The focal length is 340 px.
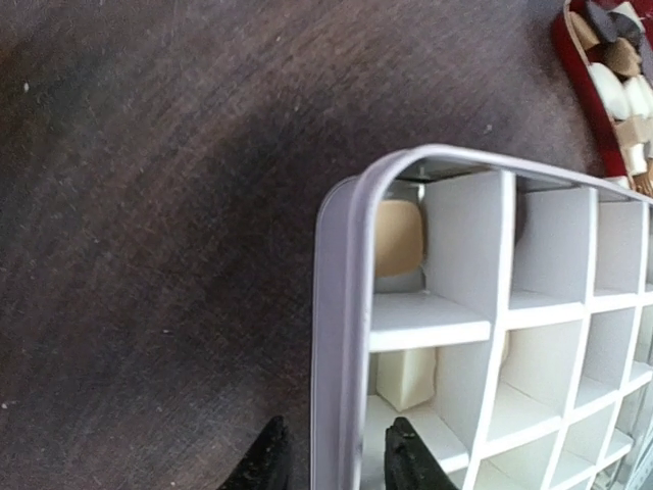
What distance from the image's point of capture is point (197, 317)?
4.70 inches

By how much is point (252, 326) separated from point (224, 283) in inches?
0.75

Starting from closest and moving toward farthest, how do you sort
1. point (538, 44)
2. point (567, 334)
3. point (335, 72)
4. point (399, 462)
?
point (399, 462)
point (567, 334)
point (335, 72)
point (538, 44)

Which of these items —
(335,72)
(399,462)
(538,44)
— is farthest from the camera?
(538,44)

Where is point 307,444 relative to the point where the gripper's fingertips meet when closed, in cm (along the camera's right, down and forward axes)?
(-1.3, 2.8, 3.9)

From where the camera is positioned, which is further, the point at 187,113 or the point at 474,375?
the point at 187,113

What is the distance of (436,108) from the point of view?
0.136m

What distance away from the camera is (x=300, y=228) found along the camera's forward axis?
12.6 centimetres

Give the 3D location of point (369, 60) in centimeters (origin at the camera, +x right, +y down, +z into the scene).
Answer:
(1.4, -8.1, 12.8)

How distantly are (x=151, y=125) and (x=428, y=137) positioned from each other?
0.111 meters

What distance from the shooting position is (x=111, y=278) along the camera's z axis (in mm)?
110

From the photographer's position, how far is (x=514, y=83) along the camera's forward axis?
0.480 feet

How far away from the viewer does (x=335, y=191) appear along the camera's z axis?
123mm

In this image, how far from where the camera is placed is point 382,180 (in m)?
0.070

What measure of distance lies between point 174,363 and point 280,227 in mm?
67

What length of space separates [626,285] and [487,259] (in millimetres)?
88

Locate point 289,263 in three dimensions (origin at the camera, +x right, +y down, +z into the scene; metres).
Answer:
(-0.017, 0.003, 0.126)

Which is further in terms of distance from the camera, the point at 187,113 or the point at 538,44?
the point at 538,44

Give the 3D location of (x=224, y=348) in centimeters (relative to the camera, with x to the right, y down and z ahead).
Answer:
(-4.2, 3.5, 12.2)

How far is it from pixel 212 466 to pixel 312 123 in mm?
149

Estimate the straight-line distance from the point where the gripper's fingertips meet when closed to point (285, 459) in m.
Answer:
0.018

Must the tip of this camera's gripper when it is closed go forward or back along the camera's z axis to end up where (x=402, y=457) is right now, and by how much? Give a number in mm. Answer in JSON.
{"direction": "back", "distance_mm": 21}

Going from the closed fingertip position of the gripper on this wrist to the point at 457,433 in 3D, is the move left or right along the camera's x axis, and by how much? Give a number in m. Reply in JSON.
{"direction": "right", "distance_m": 0.040}

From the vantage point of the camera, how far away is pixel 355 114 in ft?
0.420

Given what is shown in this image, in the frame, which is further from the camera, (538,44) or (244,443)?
(538,44)

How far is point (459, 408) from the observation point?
0.326 ft
